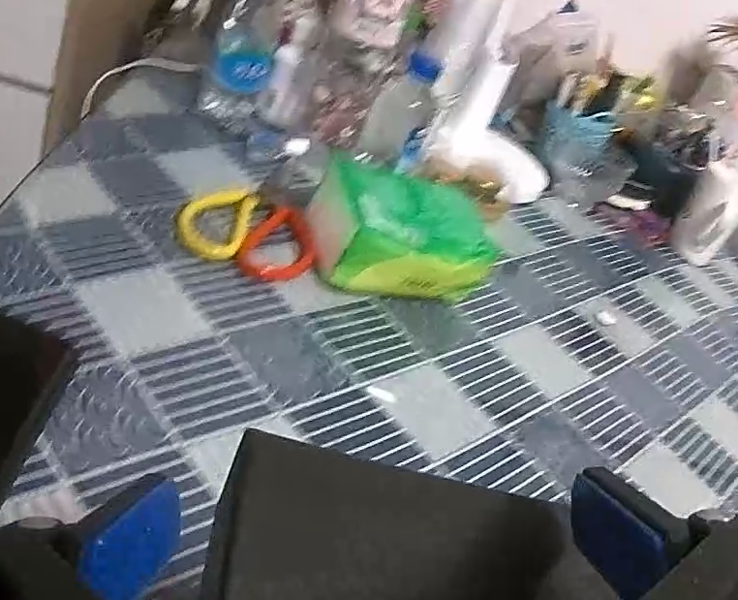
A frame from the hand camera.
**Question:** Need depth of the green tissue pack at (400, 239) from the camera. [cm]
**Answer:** 53.6

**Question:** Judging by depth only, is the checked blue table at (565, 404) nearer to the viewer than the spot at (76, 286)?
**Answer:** No

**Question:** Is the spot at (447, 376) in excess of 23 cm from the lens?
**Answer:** Yes

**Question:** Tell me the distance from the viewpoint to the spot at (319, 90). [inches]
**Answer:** 26.9

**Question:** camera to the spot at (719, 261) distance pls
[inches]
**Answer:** 37.4

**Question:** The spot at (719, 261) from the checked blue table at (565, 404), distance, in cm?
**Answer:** 54.3

